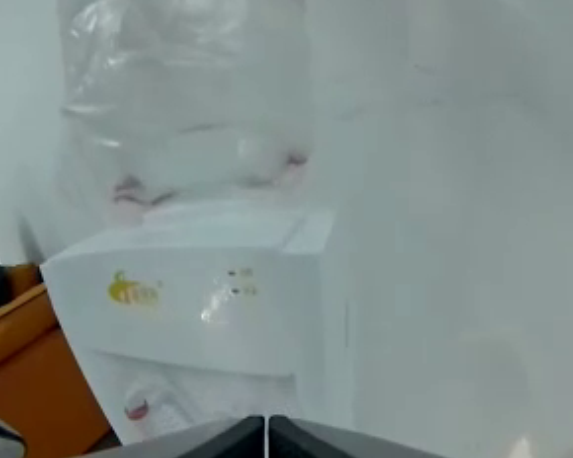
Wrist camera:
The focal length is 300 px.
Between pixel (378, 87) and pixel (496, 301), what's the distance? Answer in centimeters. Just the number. 39.8
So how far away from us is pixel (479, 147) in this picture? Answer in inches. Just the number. 16.2
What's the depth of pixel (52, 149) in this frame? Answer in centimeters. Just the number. 80.3
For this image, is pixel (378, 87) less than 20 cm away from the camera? no
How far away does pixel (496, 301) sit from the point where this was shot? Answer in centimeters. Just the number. 44.1
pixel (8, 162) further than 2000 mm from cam no
